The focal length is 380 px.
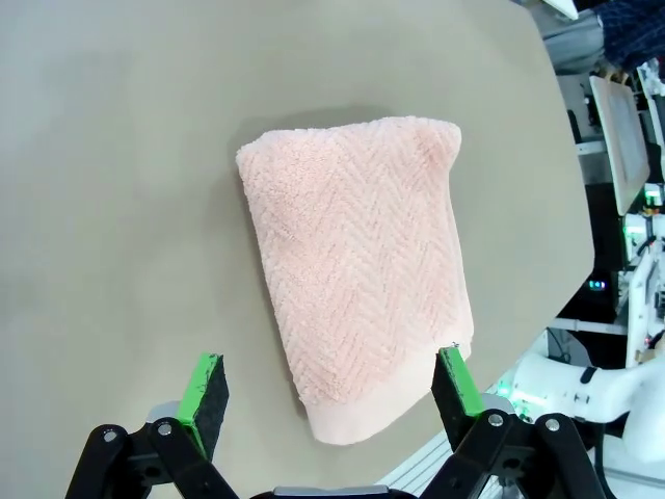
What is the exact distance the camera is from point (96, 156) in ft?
0.744

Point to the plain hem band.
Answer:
[373, 409]

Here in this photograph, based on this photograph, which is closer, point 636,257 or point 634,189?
point 636,257

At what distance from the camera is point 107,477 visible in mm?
75

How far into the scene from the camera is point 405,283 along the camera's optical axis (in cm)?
29.8

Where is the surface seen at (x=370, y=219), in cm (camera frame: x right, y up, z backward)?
(2.8, 2.6, -27.4)

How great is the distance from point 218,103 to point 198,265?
0.130 metres

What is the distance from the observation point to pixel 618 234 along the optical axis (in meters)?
1.358

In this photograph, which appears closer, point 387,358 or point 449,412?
point 449,412

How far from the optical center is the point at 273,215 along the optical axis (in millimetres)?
251

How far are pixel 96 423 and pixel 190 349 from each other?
96 mm

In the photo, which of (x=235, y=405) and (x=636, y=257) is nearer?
(x=235, y=405)

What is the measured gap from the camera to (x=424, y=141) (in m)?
0.287

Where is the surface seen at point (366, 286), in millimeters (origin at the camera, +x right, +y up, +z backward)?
(25, -23, -274)

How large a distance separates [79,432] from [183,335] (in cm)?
11.5

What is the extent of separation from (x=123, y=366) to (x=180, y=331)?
0.052 meters

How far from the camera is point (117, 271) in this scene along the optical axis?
0.776ft

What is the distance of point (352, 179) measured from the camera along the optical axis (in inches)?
10.29
